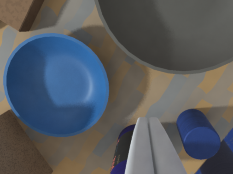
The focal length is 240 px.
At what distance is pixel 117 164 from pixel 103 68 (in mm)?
85

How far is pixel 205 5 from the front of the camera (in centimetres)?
21.3

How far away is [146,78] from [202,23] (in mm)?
75

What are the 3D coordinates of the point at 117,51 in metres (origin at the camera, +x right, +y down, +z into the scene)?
(0.001, -0.035, 0.237)

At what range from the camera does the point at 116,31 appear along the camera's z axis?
20.3cm

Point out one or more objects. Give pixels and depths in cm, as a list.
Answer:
- cylinder (197, 134): 19.9 cm
- bowl (55, 85): 24.8 cm
- box (10, 160): 23.0 cm

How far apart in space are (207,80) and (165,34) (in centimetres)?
6.4

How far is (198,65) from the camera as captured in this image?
202 millimetres

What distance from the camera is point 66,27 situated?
0.236 meters

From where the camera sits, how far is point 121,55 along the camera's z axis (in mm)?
237

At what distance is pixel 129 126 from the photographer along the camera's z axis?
252 millimetres

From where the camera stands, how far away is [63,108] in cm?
25.3

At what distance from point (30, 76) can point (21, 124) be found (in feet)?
0.196

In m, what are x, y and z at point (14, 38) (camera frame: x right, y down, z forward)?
(-0.104, -0.049, 0.245)

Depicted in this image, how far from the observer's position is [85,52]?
0.222 meters
